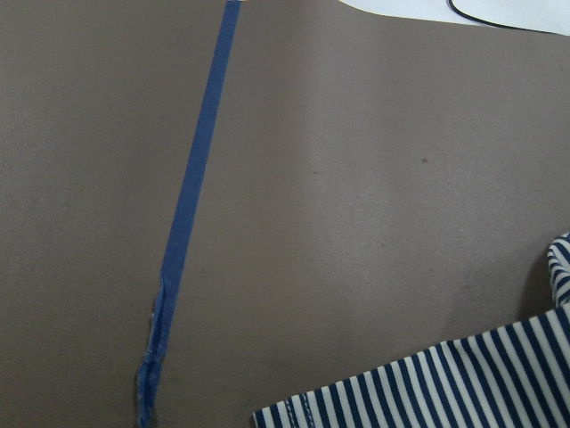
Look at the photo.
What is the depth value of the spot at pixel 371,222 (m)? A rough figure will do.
0.21 metres
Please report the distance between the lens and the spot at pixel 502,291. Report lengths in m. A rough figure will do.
0.19 metres
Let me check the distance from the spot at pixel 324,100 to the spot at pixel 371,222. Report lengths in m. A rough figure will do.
0.08 metres
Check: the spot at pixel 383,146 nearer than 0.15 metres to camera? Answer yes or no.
no
